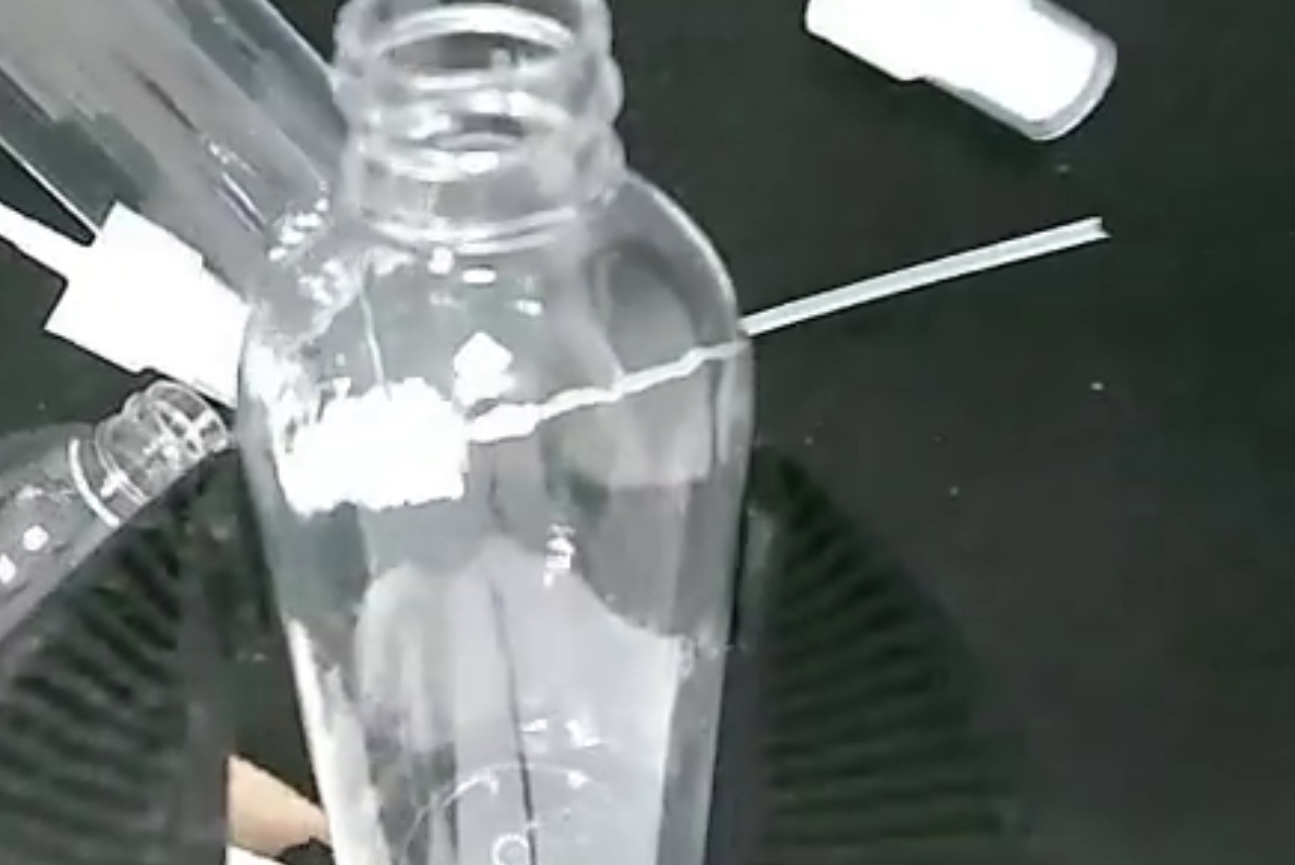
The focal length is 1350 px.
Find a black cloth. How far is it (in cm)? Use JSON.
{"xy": [1156, 456], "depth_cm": 24.3}
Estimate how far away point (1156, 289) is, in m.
0.232
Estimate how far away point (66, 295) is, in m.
0.228
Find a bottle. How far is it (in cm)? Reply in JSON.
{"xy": [494, 417], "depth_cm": 10.8}
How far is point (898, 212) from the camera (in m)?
0.227
